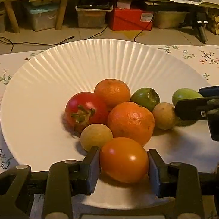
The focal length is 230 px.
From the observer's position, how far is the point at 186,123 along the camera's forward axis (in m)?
0.21

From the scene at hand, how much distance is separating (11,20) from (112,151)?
111.2 centimetres

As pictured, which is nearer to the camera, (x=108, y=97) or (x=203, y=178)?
(x=203, y=178)

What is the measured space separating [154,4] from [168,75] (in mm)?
987

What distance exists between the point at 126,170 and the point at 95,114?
2.67 inches

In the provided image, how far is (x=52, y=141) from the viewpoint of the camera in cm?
18.3

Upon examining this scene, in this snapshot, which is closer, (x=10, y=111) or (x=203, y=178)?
(x=203, y=178)

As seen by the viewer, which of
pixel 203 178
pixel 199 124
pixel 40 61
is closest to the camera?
pixel 203 178

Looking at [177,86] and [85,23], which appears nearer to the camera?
[177,86]

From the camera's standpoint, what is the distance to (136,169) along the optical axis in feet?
0.44

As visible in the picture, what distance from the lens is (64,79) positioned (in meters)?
0.24

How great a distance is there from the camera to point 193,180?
0.08 meters

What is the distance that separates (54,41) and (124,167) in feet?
3.24

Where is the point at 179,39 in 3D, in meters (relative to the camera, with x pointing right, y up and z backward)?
(0.381, 0.382, -1.145)

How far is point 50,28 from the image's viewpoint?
1.10 m

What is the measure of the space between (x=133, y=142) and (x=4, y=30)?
3.788 ft

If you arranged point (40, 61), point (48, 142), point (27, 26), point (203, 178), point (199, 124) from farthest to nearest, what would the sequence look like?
point (27, 26) → point (40, 61) → point (199, 124) → point (48, 142) → point (203, 178)

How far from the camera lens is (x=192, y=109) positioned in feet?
0.56

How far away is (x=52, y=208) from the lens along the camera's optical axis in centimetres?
6.7

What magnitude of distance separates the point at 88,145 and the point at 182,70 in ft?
0.49

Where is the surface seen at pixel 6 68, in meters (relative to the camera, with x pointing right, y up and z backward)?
(-0.143, 0.056, -0.283)

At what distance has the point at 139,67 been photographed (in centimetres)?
26.6

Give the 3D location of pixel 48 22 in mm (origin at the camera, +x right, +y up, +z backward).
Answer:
(-319, 445, -1070)
